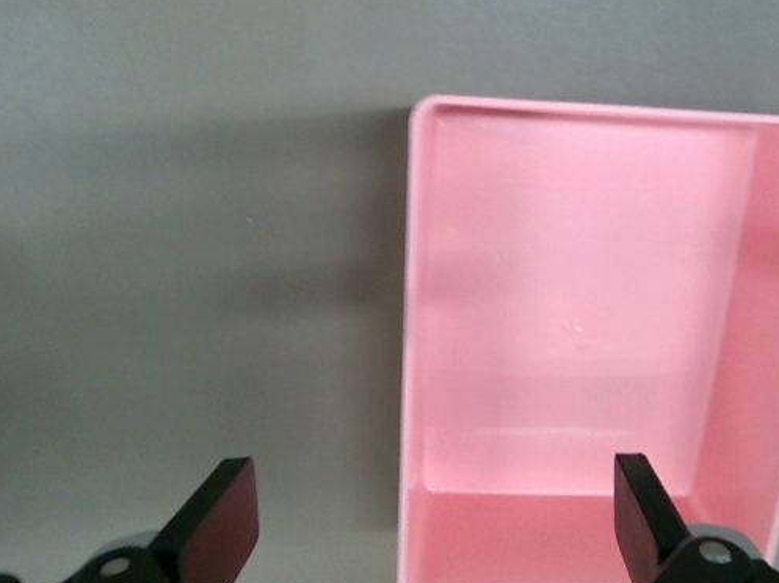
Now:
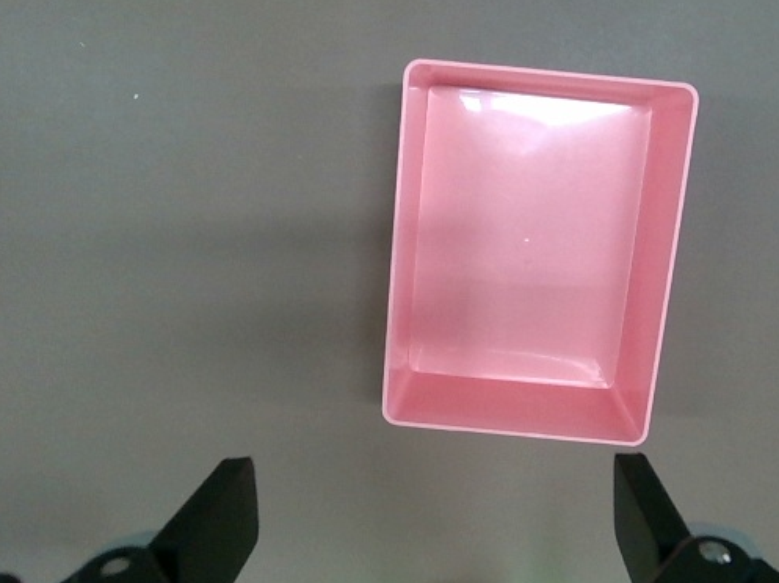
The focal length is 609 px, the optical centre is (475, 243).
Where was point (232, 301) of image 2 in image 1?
[177, 421]
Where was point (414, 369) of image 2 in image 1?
[430, 488]
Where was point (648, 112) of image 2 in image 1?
[749, 141]
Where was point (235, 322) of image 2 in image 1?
[184, 447]
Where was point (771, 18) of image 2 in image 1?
out of view
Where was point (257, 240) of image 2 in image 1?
[204, 341]
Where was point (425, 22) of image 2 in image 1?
[427, 22]
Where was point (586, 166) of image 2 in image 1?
[662, 219]
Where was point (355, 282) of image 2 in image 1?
[345, 388]
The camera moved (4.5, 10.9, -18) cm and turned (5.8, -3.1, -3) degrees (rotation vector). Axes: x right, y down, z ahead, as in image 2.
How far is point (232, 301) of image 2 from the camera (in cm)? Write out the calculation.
Match in image 1: (177, 421)
Lens distortion: small
With the camera's turn undone = (177, 421) rotated by (-5.8, 3.1, 3) degrees = (197, 469)
Shift in y = 469 - 301 = 168 px
Pixels from centre = 469 - 243 = 226 px
Depth = (focal length × move down - pixels from centre × move ahead) / shift = (609 × 10.9 - 226 × (-18)) / 168 = (6638.1 - (-4068)) / 168 = 10706.1 / 168 = 63.7 cm
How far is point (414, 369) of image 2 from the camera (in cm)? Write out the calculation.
Match in image 1: (430, 488)
Lens distortion: small
With the camera's turn undone = (430, 488) rotated by (-5.8, 3.1, 3) degrees = (447, 560)
Shift in y = 560 - 369 = 191 px
Pixels from centre = 560 - 243 = 317 px
Depth = (focal length × move down - pixels from centre × move ahead) / shift = (609 × 10.9 - 317 × (-18)) / 191 = (6638.1 - (-5706)) / 191 = 12344.1 / 191 = 64.6 cm
